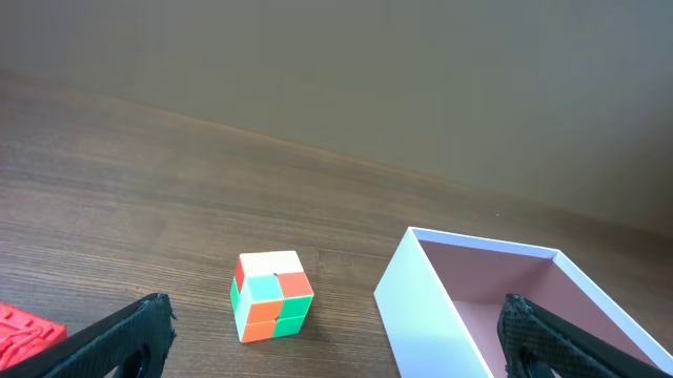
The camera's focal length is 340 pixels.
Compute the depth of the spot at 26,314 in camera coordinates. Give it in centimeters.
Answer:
About 17.0 cm
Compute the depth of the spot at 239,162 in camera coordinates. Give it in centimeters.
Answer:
About 49.5 cm
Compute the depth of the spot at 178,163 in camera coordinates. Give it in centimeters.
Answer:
About 44.3 cm
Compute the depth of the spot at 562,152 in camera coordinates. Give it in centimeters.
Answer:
About 68.0 cm
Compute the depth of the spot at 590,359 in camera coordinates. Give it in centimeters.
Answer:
About 6.2 cm
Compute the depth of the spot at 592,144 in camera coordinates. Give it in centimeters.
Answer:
About 67.6 cm
